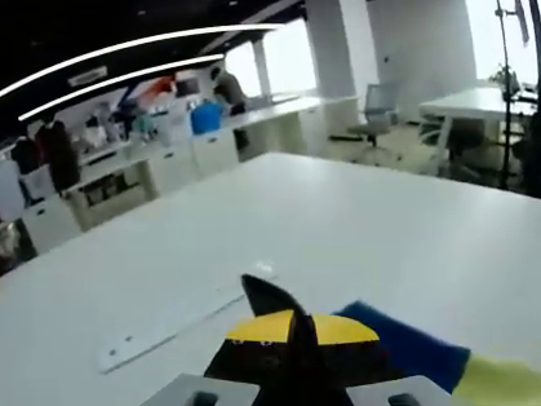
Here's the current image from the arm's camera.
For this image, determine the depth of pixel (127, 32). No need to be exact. Looks like 334 cm.
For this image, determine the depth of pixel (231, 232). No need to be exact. Looks like 55 cm.
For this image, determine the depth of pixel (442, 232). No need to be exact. Looks like 38 cm.
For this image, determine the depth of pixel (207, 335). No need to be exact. Looks like 31 cm.
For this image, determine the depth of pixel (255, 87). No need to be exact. Looks like 554 cm.
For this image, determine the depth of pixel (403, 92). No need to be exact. Looks like 391 cm.
